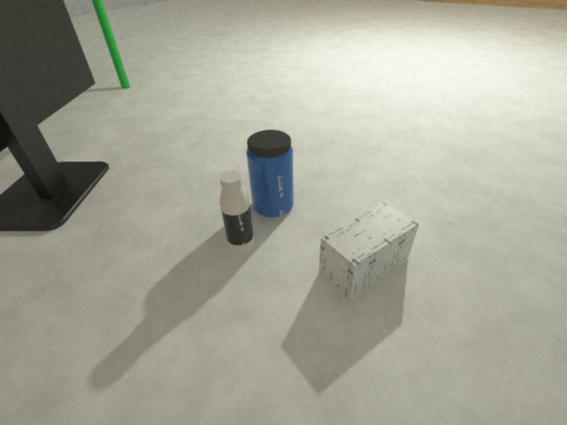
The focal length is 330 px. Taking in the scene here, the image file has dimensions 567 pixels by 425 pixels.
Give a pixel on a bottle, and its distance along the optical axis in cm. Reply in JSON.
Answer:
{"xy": [236, 212], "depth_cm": 46.4}

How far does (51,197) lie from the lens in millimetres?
623

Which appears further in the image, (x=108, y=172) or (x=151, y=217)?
(x=108, y=172)

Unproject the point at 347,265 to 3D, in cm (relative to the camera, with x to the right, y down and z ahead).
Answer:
(8.0, 6.6, 40.7)

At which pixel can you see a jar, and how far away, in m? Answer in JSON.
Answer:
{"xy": [271, 172], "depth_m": 0.512}

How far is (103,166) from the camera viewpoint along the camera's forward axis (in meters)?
0.708

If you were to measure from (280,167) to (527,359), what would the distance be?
1.292 feet

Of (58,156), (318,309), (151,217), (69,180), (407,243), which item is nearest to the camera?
(318,309)

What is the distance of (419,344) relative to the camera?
0.391 metres

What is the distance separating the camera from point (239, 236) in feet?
1.619

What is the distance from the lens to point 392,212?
0.469 meters

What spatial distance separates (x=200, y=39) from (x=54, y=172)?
1299 mm

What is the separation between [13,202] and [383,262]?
26.48 inches

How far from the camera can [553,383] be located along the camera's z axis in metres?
0.353

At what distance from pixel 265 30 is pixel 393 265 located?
1.685m

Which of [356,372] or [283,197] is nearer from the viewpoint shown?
[356,372]

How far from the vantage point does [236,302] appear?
44.5cm

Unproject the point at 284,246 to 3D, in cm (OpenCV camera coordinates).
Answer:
(0.2, 5.4, 52.3)

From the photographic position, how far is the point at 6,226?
566 millimetres
